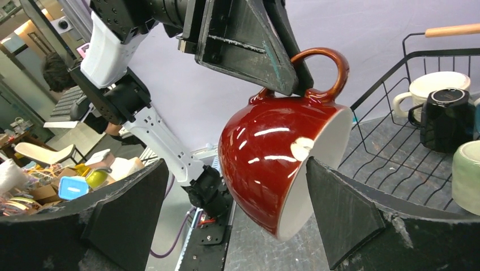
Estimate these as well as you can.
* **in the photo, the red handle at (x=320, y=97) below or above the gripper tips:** above
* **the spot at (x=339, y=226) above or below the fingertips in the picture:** below
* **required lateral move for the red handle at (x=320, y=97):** right
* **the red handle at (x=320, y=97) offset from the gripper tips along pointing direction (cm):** 4.1
